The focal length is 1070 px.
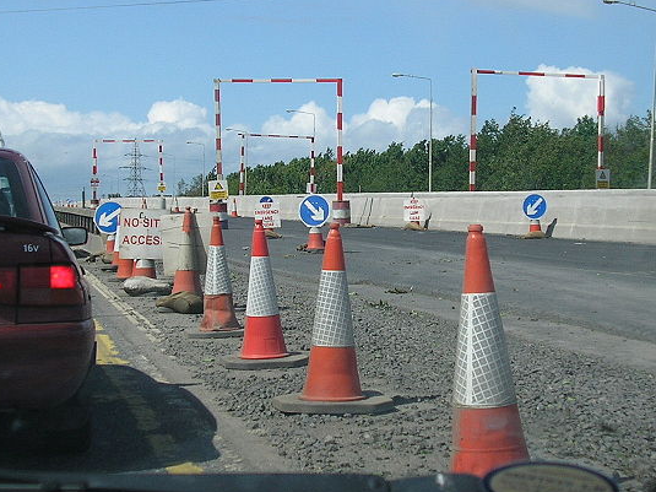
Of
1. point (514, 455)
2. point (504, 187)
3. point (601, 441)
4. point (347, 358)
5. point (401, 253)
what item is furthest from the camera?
point (504, 187)

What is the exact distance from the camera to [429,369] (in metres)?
8.00

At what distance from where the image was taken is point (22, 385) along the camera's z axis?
4.61m

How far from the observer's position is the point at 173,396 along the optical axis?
7.06m

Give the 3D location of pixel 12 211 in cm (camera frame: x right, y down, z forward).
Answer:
(-162, -18, 547)

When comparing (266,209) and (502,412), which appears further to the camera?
(266,209)

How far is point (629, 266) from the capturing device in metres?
17.0

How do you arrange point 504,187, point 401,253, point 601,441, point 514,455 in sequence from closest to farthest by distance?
point 514,455 → point 601,441 → point 401,253 → point 504,187

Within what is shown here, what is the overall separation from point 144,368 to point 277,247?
16.9 metres

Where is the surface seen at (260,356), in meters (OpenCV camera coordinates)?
(-0.52, 0.85, 8.26)

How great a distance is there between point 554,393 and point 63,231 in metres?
3.23

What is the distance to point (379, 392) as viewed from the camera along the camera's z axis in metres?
7.00

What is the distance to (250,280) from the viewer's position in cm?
831

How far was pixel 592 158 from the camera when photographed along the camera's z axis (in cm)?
3004

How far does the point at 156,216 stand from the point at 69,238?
313 inches

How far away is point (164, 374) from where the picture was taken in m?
7.93

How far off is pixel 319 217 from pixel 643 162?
49.6 feet

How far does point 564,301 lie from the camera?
12.5 meters

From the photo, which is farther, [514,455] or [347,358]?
[347,358]

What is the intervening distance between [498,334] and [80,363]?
187 cm

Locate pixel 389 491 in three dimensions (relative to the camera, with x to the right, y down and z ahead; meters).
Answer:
(0.15, 0.61, 2.67)

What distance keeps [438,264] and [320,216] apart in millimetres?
2446

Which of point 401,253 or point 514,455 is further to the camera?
point 401,253
